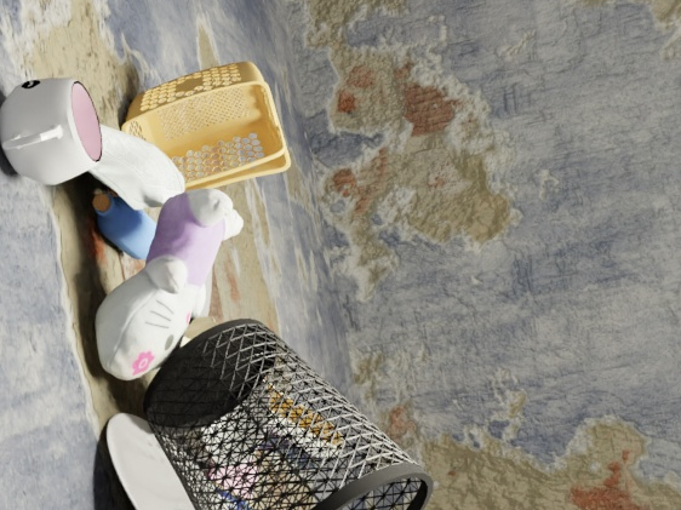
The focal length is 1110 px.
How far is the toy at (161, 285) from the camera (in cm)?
112.1
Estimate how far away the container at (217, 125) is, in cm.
135.2
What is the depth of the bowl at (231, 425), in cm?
137.0
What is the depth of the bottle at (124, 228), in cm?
119.2
